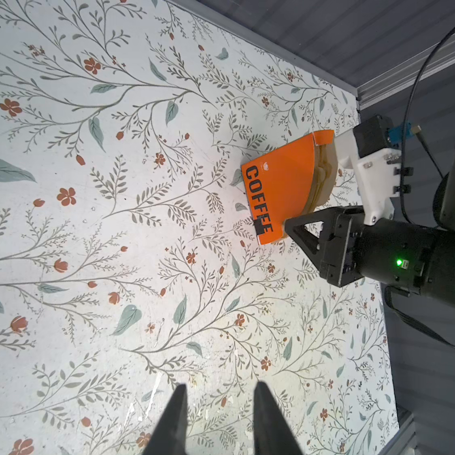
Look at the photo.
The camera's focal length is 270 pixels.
> Camera-to-orange filter box @ (288, 177) range?
34.2 centimetres
> Whether the orange filter box @ (288, 177) is to the gripper's right. (Y/N)
Y
